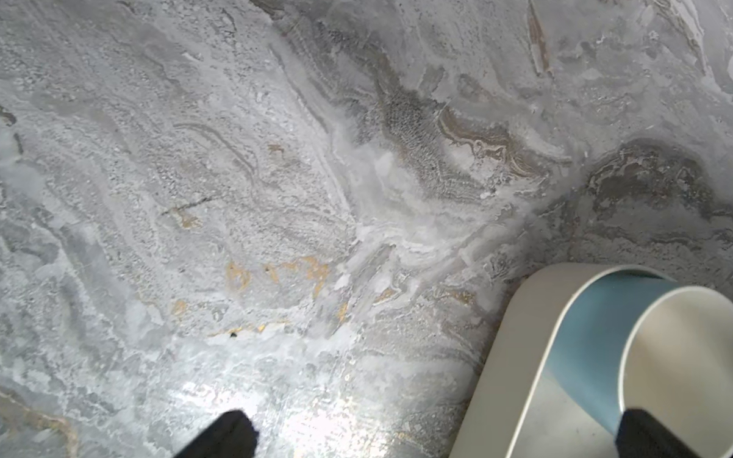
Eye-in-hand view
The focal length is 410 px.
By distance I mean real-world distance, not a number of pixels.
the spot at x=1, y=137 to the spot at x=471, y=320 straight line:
281 millimeters
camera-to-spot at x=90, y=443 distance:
259 millimeters
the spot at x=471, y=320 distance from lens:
274 millimeters
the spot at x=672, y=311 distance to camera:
206 millimeters
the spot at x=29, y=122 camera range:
250 millimeters
